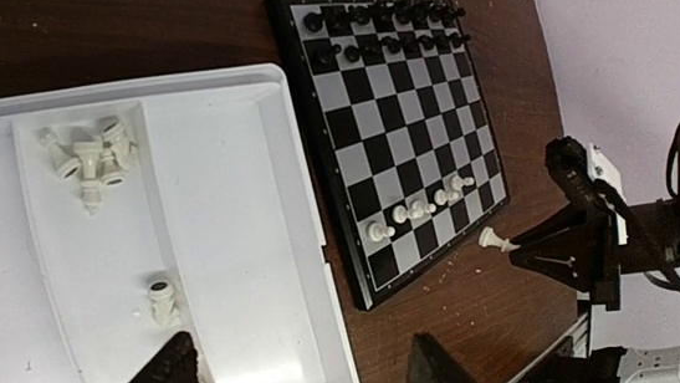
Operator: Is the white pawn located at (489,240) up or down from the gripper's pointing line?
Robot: In the tool frame, pointing straight at the white pawn located at (489,240) requires the gripper to move down.
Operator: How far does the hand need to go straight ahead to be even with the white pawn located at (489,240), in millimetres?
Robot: 221 mm in the pointing direction.
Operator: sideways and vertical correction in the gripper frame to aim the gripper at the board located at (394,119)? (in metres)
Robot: The alignment correction needed for the board located at (394,119) in the tool frame is 0.085 m to the right and 0.059 m down.
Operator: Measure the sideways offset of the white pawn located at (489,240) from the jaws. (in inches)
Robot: 6.7 in to the right, approximately.
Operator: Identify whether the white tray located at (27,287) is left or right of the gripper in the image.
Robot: Left.
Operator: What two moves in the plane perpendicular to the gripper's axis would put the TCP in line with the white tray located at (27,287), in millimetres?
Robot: The gripper should go 169 mm to the left and 82 mm down.
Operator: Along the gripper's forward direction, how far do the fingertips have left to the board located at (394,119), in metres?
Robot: 0.302 m ahead.
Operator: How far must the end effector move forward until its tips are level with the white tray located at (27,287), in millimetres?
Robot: 87 mm more.
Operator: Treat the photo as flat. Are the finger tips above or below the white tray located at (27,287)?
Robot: The finger tips appear below the white tray located at (27,287) in the photo.
